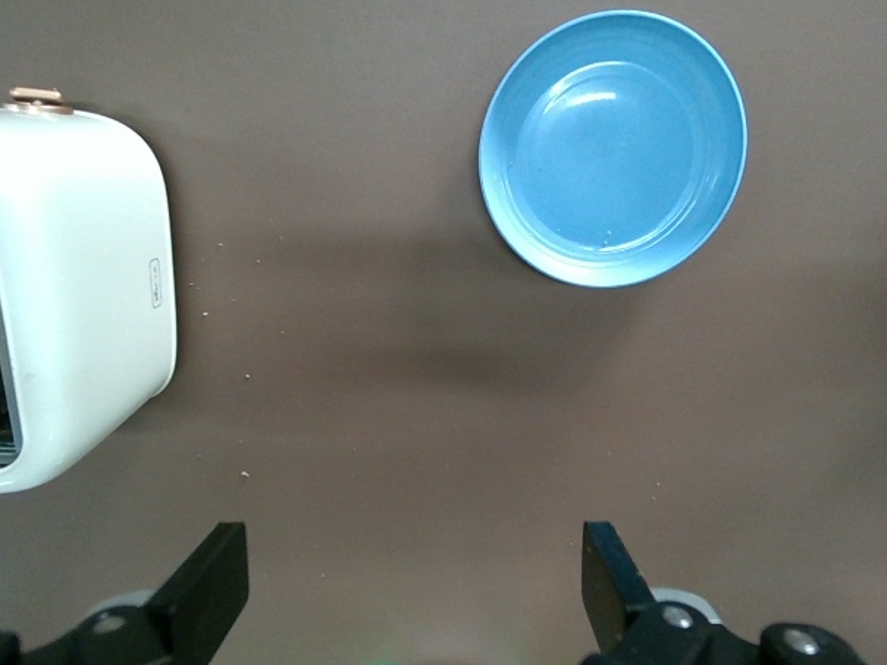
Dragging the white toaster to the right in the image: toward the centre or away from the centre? toward the centre
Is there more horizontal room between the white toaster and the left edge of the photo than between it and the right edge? no
